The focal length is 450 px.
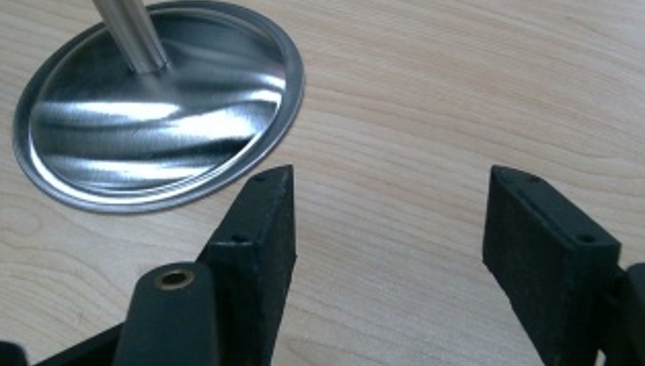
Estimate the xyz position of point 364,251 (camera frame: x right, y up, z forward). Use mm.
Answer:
(18, -28, 182)

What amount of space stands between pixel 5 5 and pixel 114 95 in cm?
13.7

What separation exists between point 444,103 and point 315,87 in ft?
0.221

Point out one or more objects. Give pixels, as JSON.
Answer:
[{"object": "mirror-glossy metal stand", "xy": [161, 118]}]

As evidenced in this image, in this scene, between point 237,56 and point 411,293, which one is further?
point 237,56

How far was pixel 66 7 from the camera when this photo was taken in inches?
11.30

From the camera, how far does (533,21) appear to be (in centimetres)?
24.8

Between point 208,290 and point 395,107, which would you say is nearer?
point 208,290

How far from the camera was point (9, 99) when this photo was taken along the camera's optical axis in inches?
9.66

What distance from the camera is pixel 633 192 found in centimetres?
18.6

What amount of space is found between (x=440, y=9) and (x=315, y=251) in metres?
0.169

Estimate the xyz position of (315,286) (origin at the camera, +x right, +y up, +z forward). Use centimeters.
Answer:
(-0.2, -4.0, 17.6)

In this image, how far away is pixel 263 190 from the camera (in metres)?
0.097

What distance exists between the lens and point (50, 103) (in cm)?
23.2

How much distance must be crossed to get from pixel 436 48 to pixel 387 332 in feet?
0.512

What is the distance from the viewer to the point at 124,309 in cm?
17.8

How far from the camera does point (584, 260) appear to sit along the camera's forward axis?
0.224 ft

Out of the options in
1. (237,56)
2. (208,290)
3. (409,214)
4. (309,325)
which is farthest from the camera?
(237,56)
